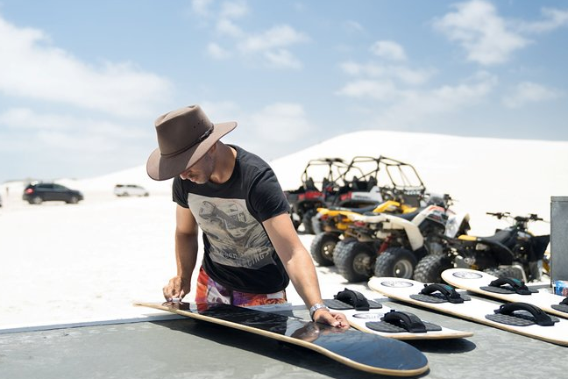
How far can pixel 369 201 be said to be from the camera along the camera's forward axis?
13.8 m

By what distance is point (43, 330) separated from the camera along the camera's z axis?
218 centimetres

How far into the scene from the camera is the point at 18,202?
43155 mm

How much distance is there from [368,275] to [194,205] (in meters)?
6.58

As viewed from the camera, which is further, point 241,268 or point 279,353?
point 241,268

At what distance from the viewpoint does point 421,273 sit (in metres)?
7.74

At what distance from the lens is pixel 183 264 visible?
3114 millimetres

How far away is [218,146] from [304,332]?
1.05 metres

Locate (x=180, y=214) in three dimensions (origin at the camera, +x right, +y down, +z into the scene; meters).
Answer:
(-0.55, 0.13, 3.14)

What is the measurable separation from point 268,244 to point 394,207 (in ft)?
27.0

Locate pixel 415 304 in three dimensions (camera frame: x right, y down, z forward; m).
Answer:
(0.57, 0.50, 2.56)

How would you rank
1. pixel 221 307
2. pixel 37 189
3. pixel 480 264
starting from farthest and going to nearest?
1. pixel 37 189
2. pixel 480 264
3. pixel 221 307

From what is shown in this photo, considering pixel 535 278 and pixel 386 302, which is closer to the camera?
pixel 386 302

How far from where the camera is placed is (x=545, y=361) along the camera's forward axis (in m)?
1.74

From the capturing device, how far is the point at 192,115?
7.93 feet

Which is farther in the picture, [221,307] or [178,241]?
[178,241]

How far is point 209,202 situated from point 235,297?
1.83ft

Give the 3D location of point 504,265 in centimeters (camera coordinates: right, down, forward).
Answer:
(295, 102, 793)

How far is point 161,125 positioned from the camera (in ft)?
7.80

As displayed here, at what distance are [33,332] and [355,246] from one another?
718 centimetres

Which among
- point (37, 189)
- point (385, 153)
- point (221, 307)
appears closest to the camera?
point (221, 307)

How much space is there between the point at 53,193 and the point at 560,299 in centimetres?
3922

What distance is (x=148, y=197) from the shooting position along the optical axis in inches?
1534
